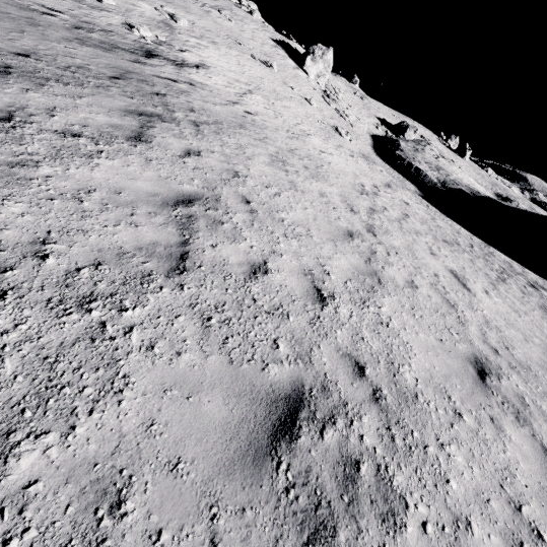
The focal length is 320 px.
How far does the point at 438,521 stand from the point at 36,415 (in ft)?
11.2

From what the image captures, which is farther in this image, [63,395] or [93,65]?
[93,65]

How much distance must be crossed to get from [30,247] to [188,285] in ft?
5.53

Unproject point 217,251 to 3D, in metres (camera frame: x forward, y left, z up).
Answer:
(4.93, 0.83, 0.33)

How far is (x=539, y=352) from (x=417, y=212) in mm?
11469

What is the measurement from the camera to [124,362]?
9.66ft

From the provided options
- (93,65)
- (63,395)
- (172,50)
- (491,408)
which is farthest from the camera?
(172,50)

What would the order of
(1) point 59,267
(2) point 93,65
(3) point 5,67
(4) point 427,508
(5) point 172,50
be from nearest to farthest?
(4) point 427,508 < (1) point 59,267 < (3) point 5,67 < (2) point 93,65 < (5) point 172,50

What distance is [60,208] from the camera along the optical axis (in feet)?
14.1

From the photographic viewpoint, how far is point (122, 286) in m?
3.65

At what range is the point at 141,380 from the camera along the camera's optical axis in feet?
9.40

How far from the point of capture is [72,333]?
2984 millimetres

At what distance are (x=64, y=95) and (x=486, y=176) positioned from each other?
73.7 meters

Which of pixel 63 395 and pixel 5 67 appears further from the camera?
pixel 5 67

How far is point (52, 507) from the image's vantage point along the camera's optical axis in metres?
1.96

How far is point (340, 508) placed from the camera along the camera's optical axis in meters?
2.55

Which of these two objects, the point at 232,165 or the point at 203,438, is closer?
the point at 203,438

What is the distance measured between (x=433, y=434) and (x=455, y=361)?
207 cm

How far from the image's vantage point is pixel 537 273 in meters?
24.0

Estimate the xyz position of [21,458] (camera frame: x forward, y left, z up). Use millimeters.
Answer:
(2114, 1640, -1209)

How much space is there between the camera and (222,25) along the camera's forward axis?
1143 inches

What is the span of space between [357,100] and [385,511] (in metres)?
45.6

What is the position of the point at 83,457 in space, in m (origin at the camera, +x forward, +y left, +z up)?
(2.24, 1.31, -1.28)
